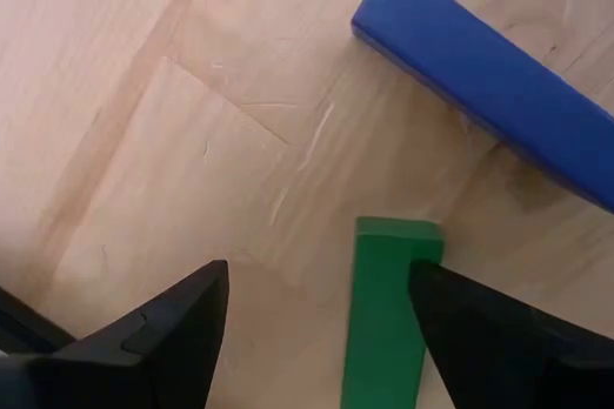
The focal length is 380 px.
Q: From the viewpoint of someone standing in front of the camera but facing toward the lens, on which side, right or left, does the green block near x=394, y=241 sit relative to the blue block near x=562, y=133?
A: right
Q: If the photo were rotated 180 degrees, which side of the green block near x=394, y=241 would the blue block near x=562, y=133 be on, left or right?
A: left
